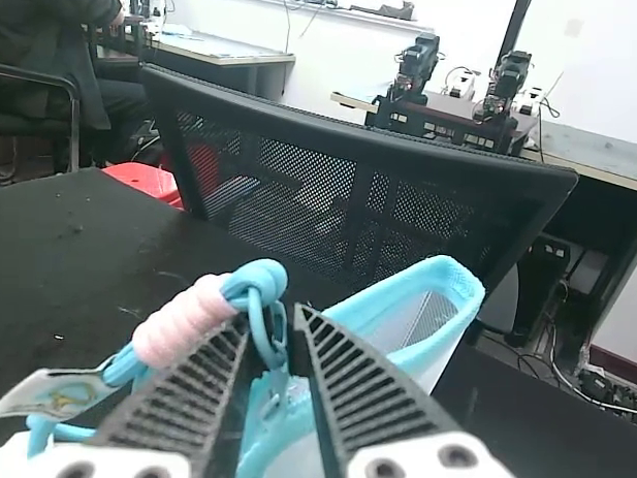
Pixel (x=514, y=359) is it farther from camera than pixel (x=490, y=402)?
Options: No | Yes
Yes
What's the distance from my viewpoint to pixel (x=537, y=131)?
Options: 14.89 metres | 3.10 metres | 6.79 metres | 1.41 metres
1.41 metres
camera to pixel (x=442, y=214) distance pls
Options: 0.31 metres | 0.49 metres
0.49 metres
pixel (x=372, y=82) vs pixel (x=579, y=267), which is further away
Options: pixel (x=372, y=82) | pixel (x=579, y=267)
pixel (x=372, y=82)
